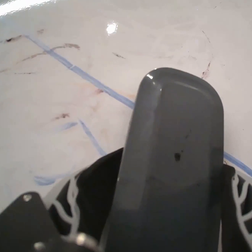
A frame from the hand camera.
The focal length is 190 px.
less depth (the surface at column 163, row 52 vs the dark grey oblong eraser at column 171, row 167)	the dark grey oblong eraser at column 171, row 167
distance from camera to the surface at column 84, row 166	10.7 cm
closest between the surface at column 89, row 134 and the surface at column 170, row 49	the surface at column 89, row 134
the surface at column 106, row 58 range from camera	13.0 cm
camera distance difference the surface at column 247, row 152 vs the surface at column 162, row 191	4.1 cm
